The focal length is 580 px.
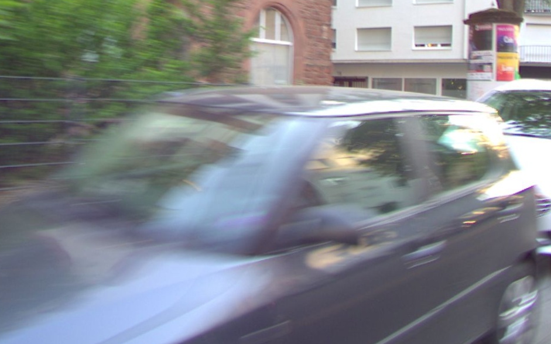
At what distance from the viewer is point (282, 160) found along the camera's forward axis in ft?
13.6

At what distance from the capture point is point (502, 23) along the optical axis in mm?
18751

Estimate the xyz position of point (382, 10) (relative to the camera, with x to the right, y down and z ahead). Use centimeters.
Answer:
(668, -984, 3731)

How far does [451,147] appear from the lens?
337cm

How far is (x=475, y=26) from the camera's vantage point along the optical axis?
63.3ft

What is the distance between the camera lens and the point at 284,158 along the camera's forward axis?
417 cm

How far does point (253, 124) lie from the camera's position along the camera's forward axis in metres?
2.41

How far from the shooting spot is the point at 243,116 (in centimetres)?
250

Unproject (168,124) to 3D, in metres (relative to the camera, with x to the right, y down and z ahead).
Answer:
(-0.52, -0.21, 2.77)

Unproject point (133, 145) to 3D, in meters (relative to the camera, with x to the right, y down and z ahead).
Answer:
(-0.71, -0.12, 2.85)

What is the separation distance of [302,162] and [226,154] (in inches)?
32.2

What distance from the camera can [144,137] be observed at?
2811 millimetres

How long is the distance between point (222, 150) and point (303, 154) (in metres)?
0.85

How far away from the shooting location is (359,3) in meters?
37.7
